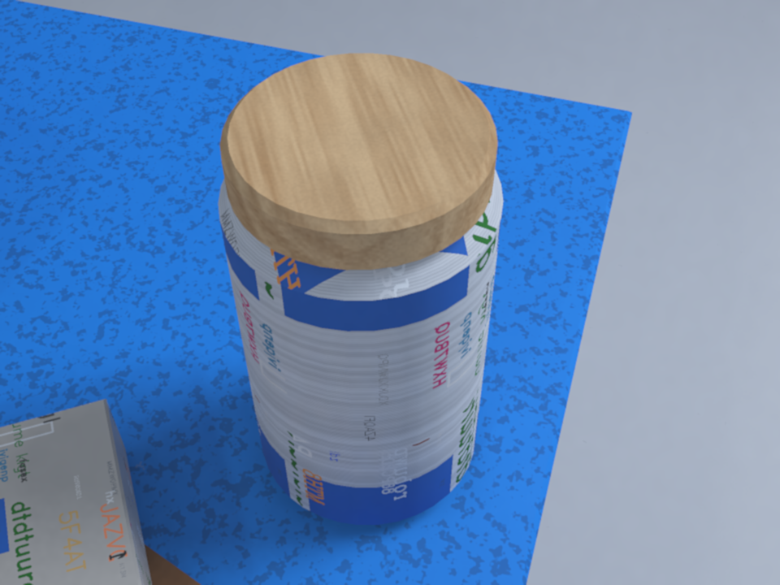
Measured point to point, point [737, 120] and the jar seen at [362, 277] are 1289 mm apart.
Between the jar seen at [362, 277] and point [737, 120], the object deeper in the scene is point [737, 120].
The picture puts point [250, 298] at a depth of 232 mm.
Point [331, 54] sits 1487 mm from the camera.
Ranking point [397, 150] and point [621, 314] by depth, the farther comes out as point [621, 314].
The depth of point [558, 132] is 423 mm.
